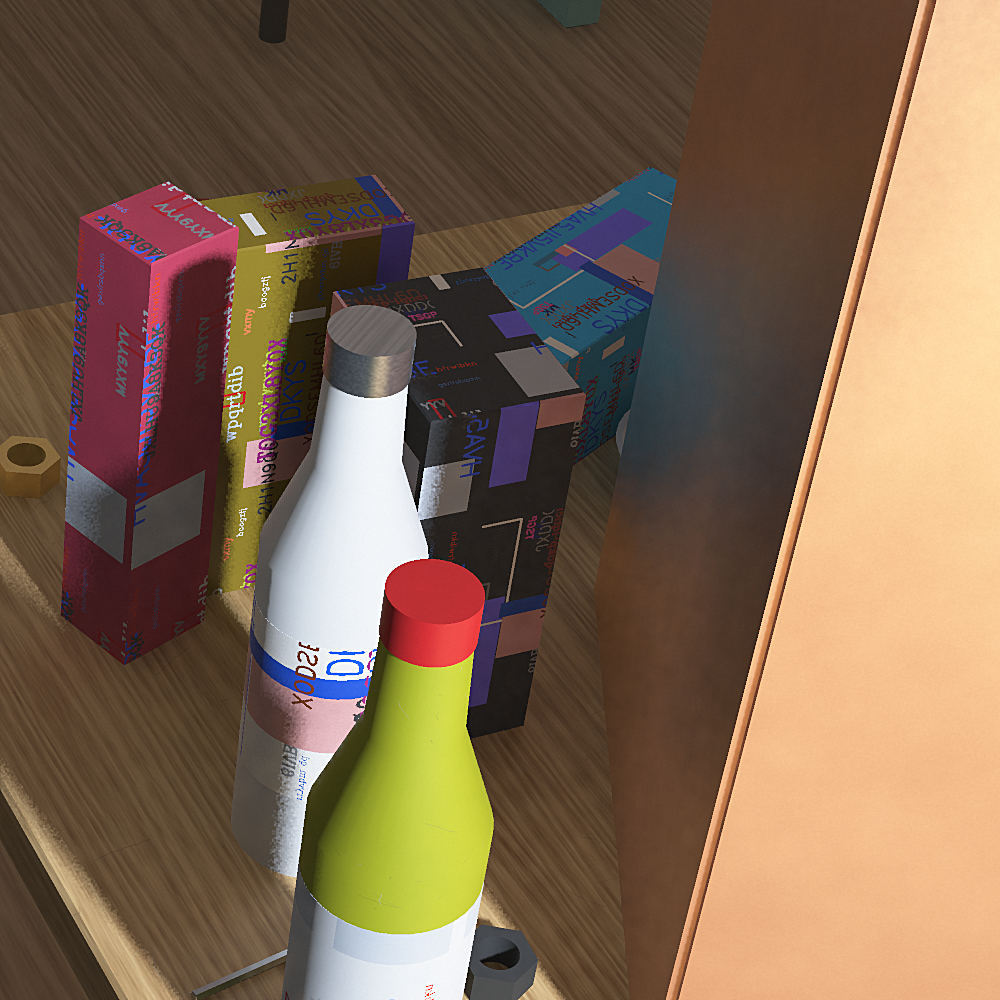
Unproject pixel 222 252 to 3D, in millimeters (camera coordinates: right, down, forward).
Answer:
(-103, -92, 1020)

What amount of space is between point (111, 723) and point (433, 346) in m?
0.204

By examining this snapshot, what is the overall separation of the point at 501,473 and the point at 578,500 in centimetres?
22.4

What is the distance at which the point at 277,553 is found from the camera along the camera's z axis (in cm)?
95.4

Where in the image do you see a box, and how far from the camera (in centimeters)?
(145,417), 103.6 centimeters

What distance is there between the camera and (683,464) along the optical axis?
993mm

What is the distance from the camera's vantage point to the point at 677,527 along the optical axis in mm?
994

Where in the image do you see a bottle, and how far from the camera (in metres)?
(399,812), 0.839 metres

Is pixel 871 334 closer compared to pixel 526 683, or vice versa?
pixel 871 334

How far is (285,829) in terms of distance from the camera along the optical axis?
3.342 feet

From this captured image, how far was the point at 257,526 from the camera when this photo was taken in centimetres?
114.0

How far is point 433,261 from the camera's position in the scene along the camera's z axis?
1377 mm

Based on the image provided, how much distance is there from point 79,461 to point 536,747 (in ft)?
0.707

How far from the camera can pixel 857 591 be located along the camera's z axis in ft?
2.690

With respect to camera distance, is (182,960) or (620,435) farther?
(620,435)

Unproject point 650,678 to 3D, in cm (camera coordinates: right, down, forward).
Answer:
(5.6, 6.7, 102.3)

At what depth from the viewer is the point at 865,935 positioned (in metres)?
0.913

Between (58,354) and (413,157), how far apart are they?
138.8 centimetres

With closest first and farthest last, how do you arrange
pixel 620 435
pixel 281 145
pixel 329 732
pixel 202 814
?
pixel 329 732
pixel 202 814
pixel 620 435
pixel 281 145
